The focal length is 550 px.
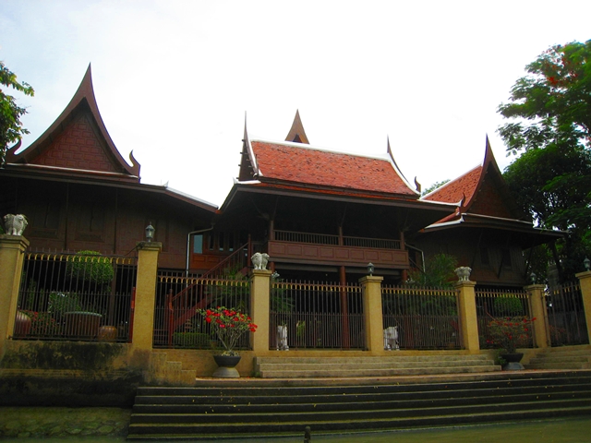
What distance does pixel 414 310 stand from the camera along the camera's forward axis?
1335 centimetres

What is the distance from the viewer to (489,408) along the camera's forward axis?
9.11 metres

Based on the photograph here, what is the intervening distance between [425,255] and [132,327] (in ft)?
47.2

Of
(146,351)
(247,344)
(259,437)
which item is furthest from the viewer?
(247,344)

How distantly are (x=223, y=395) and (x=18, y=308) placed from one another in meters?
3.79

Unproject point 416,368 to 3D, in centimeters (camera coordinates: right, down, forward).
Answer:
(248, 303, 1124)

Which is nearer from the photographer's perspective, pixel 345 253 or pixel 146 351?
pixel 146 351

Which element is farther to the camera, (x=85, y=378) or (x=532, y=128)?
(x=532, y=128)

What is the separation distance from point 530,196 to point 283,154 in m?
11.8

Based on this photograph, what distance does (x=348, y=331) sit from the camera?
12.3 metres

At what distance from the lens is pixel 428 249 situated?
70.5 ft

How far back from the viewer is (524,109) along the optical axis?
20375 mm

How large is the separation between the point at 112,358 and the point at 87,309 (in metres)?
1.34

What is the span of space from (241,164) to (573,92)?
38.1ft

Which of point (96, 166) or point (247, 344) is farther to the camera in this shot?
point (96, 166)

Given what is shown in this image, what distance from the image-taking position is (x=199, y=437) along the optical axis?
7328 millimetres

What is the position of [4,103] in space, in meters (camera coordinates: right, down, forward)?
(-6.86, -2.77, 12.85)

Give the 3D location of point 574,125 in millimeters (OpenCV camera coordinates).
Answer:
(9253, -3197, 18078)

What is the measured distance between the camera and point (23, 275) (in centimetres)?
943

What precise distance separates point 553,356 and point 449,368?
3.62 metres

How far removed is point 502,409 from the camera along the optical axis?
359 inches

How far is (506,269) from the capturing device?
2234 centimetres

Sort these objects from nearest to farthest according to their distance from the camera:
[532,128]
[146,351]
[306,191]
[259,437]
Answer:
[259,437]
[146,351]
[306,191]
[532,128]
